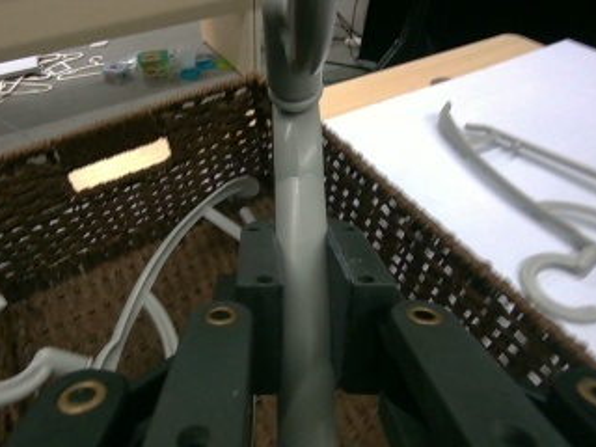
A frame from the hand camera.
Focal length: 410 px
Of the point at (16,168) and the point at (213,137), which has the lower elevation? The point at (213,137).
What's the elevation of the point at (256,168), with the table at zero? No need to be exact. Around 32 mm.
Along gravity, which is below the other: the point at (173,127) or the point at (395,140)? The point at (395,140).
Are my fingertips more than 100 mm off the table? Yes.
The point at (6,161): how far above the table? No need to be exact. Around 116 mm.
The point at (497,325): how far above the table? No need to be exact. Around 99 mm.
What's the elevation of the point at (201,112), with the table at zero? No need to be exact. Around 104 mm.
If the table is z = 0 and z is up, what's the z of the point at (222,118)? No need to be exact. Around 93 mm.
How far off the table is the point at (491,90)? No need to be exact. Around 0 mm.
